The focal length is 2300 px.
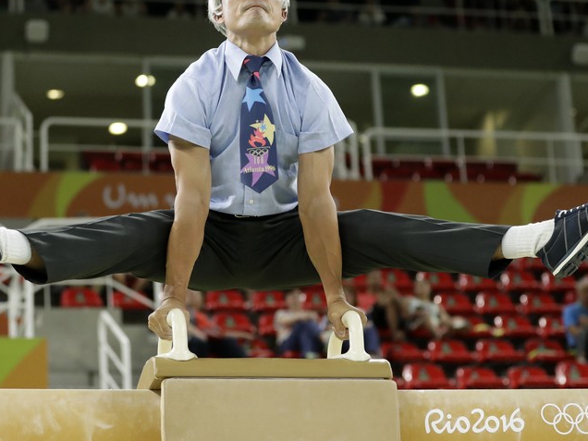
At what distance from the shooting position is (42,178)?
943 inches

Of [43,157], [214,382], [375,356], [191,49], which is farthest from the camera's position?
[191,49]

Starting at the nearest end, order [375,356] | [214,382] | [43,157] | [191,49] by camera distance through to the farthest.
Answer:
[214,382]
[375,356]
[43,157]
[191,49]

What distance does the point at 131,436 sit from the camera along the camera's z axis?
6.12 m

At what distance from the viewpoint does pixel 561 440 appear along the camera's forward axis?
662 centimetres

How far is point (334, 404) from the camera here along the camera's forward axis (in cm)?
607

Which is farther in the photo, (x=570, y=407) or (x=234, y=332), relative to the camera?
(x=234, y=332)

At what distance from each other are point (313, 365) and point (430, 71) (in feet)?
83.4

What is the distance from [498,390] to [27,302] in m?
9.72

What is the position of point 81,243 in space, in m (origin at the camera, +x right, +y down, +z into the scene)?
(-0.58, 0.06, 6.33)

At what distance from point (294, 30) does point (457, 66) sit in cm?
245

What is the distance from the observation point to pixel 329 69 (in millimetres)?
31490

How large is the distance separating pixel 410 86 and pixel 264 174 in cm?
2513

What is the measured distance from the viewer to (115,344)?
1916 centimetres

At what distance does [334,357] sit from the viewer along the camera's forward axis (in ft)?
21.2

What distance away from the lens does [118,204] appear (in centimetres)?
2393

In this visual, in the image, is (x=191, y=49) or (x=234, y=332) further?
(x=191, y=49)

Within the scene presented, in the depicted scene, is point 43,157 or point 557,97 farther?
point 557,97

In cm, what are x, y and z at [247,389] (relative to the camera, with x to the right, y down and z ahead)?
(-12, 44, 599)

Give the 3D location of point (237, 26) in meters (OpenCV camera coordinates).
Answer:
(-0.17, -0.57, 6.81)

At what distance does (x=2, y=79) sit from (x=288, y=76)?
22634mm

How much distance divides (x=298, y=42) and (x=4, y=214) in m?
7.10

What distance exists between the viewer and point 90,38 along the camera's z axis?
29232mm
